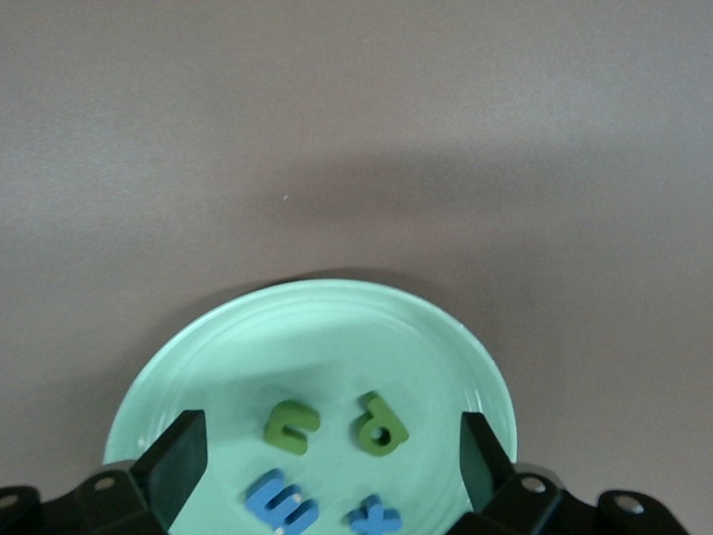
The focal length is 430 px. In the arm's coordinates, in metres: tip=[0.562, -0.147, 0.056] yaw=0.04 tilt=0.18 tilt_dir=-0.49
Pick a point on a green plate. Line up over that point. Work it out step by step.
Green plate: at (320, 344)
Where the gripper would land: (322, 374)
Offset right in the image ≈ -0.001 m
Offset up in the image ≈ 0.016 m
Image right, in the arm's axes = (cos(yaw), sin(yaw)) = (cos(0.04), sin(0.04)) = (0.999, 0.040)
Image up, in the arm's axes = (-sin(yaw), cos(yaw)) = (-0.040, 0.999)
Move = offset right * image right + offset up * image up = -0.001 * (0.999, 0.040) + 0.016 * (-0.040, 0.999) = (-0.002, 0.016) m
New position = tip + move = (0.562, -0.147) + (-0.002, 0.016) = (0.560, -0.131) m
Distance to move = sqrt((-0.002)^2 + 0.016^2) = 0.016 m
Lined up already (within 0.02 m)? 0.016 < 0.02, so yes
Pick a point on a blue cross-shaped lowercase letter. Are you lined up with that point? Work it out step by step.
Blue cross-shaped lowercase letter: at (273, 502)
Where the gripper would land: (322, 374)
Offset right in the image ≈ -0.029 m
Offset up in the image ≈ -0.070 m
Image right, in the arm's axes = (cos(yaw), sin(yaw)) = (cos(0.04), sin(0.04)) = (0.999, 0.040)
Image up, in the arm's axes = (-sin(yaw), cos(yaw)) = (-0.040, 0.999)
Move = offset right * image right + offset up * image up = -0.029 * (0.999, 0.040) + (-0.070) * (-0.040, 0.999) = (-0.026, -0.071) m
New position = tip + move = (0.562, -0.147) + (-0.026, -0.071) = (0.536, -0.218) m
Distance to move = sqrt((-0.026)^2 + (-0.071)^2) = 0.076 m
Lined up (within 0.02 m)? 0.076 >= 0.02, so no
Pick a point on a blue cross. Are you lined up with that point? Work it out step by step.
Blue cross: at (372, 518)
Where the gripper would land: (322, 374)
Offset right in the image ≈ 0.024 m
Offset up in the image ≈ -0.085 m
Image right, in the arm's axes = (cos(yaw), sin(yaw)) = (cos(0.04), sin(0.04)) = (0.999, 0.040)
Image up, in the arm's axes = (-sin(yaw), cos(yaw)) = (-0.040, 0.999)
Move = offset right * image right + offset up * image up = 0.024 * (0.999, 0.040) + (-0.085) * (-0.040, 0.999) = (0.027, -0.084) m
New position = tip + move = (0.562, -0.147) + (0.027, -0.084) = (0.589, -0.231) m
Distance to move = sqrt(0.027^2 + (-0.084)^2) = 0.088 m
Lined up (within 0.02 m)? 0.088 >= 0.02, so no
